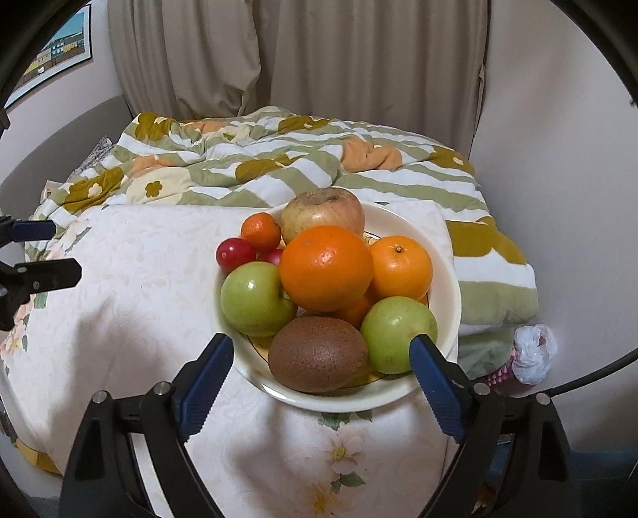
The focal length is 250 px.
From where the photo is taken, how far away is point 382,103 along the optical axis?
3.348 feet

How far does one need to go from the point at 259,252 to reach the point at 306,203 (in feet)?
0.185

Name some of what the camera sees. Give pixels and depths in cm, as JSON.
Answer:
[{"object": "pale floral cloth", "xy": [132, 279], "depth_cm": 22.1}, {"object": "kiwi", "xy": [317, 353], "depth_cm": 12.7}, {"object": "cream bowl", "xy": [444, 300], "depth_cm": 17.8}]

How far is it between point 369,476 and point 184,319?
0.197 metres

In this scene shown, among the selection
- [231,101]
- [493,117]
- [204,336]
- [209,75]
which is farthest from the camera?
[231,101]

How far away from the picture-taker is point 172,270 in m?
0.229

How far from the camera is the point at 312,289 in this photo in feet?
0.446

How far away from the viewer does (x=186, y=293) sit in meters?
0.211

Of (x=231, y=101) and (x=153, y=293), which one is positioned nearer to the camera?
(x=153, y=293)

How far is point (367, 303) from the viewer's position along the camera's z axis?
0.171m

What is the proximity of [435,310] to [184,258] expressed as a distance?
0.254m

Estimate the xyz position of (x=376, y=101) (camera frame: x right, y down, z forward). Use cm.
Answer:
(29.5, -88.3, 101.9)

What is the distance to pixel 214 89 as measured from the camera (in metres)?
0.969

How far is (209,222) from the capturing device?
0.908 feet

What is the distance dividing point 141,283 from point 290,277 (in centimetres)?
19.5

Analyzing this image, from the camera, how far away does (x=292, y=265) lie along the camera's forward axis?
0.144 m

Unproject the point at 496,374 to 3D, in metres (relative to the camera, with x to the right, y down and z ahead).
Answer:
(0.494, 0.287, 0.508)

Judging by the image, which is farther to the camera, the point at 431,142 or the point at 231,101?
the point at 231,101
